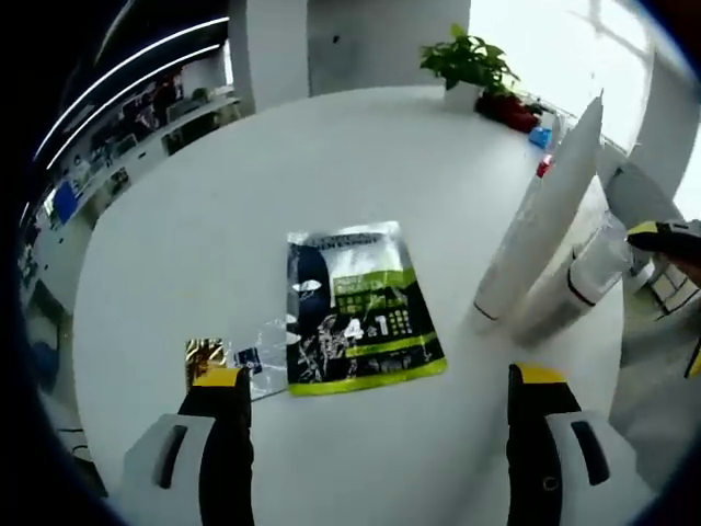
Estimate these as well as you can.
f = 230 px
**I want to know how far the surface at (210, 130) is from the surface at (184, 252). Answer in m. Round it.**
2.73 meters

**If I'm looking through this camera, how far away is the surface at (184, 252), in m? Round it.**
It's roughly 0.22 meters from the lens.

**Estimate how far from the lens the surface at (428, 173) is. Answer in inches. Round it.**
Roughly 13 inches from the viewpoint.

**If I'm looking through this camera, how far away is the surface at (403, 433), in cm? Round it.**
The surface at (403, 433) sits about 13 centimeters away.

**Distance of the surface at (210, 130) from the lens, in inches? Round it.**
Its depth is about 71 inches.

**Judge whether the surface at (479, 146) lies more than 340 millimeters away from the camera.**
Yep

